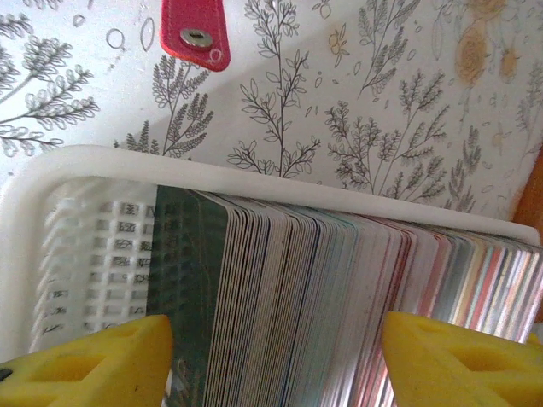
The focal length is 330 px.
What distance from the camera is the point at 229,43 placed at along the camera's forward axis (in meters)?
0.13

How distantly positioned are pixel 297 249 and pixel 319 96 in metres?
0.09

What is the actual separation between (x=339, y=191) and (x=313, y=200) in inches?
0.44

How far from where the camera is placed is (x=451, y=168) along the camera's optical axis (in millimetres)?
213

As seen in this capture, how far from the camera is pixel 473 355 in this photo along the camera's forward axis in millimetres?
72

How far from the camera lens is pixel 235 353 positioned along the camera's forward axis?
10.3cm

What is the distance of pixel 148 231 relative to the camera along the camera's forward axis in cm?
13.7

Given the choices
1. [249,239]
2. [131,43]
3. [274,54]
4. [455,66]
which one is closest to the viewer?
[249,239]

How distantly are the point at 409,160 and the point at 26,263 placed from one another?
0.611ft

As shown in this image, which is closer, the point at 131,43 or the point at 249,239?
the point at 249,239

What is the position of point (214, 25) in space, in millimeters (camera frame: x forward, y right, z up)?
(111, -19, 60)

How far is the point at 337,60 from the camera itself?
0.518ft

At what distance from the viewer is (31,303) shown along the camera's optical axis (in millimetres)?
96

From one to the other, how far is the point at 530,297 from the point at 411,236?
0.12 metres

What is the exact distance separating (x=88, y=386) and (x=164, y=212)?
2.94 inches

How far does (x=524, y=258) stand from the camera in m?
0.17

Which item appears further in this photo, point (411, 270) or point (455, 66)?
point (455, 66)

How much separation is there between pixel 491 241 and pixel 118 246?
0.17 m

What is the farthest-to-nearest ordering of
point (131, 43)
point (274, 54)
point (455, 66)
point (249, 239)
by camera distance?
point (455, 66)
point (274, 54)
point (131, 43)
point (249, 239)

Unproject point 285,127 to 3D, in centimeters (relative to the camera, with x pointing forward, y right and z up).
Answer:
(15.5, 0.7, 3.5)

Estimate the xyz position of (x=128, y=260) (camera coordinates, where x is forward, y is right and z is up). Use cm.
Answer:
(13.7, -5.9, -2.4)

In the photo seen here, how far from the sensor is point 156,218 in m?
0.13
